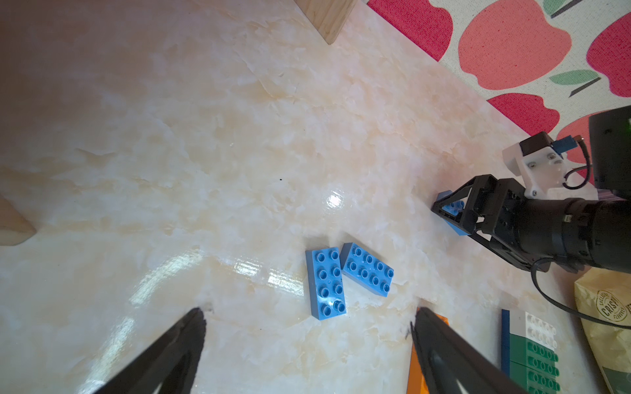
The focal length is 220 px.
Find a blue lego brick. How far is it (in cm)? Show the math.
Pixel: (327, 301)
Edge pixels: (309, 286), (342, 282)
Size in pixels = √((342 − 309)² + (286 − 282)²) = 33 px
Physical size ≈ 3.5 cm
Depth = focal length × physical size / size in pixels = 220 × 3.5 / 33 = 23.3 cm
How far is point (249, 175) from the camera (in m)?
0.24
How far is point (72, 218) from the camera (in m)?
0.18
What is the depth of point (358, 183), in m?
0.29
